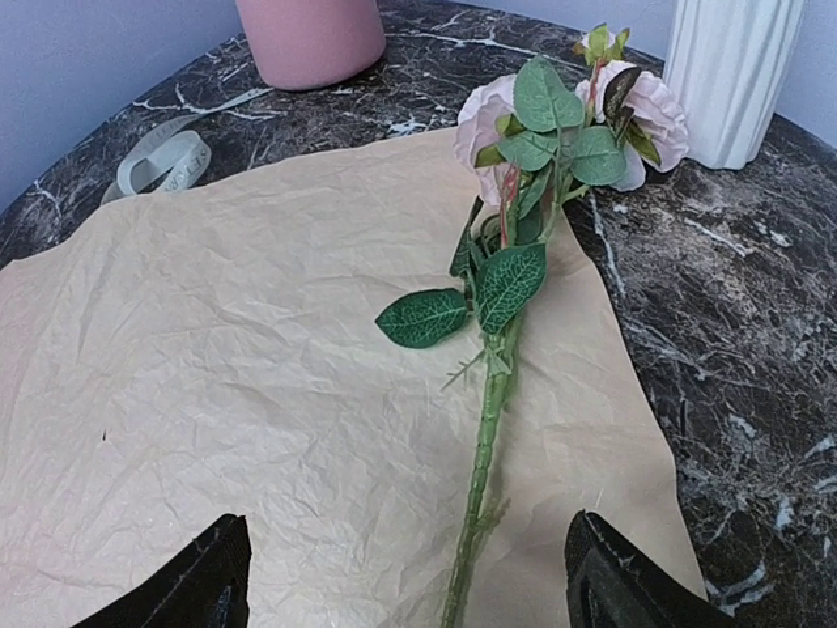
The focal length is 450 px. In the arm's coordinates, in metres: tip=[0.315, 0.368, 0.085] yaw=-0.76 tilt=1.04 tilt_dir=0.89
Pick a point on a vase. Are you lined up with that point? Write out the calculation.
Vase: pixel (309, 45)
Going straight down, the gripper lands at: (434, 557)
Offset right in the image ≈ -0.080 m
Offset up in the image ≈ 0.343 m
Image right, in the arm's axes = (cos(yaw), sin(yaw)) = (cos(-0.76), sin(-0.76)) = (0.725, -0.689)
Image up, in the arm's axes = (-sin(yaw), cos(yaw)) = (0.689, 0.725)
Move = offset right × image right + offset up × image up = -0.080 × (0.725, -0.689) + 0.343 × (0.689, 0.725) = (0.178, 0.304) m
New position = tip + move = (0.315, 0.368) + (0.178, 0.304) = (0.493, 0.672) m
Distance to move = √(0.178² + 0.304²) = 0.352 m
Lined up (within 0.02 m)? 0.352 ≥ 0.02, so no
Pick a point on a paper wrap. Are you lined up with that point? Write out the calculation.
Paper wrap: pixel (199, 366)
Going straight down, the gripper lands at: (434, 557)
Offset right in the image ≈ -0.119 m
Offset up in the image ≈ 0.089 m
Image right, in the arm's axes = (cos(yaw), sin(yaw)) = (cos(-0.76), sin(-0.76)) = (0.725, -0.689)
Image up, in the arm's axes = (-sin(yaw), cos(yaw)) = (0.689, 0.725)
Move = offset right × image right + offset up × image up = -0.119 × (0.725, -0.689) + 0.089 × (0.689, 0.725) = (-0.025, 0.147) m
New position = tip + move = (0.315, 0.368) + (-0.025, 0.147) = (0.290, 0.515) m
Distance to move = √((-0.025)² + 0.147²) = 0.149 m
Lined up (within 0.02 m)? 0.149 ≥ 0.02, so no
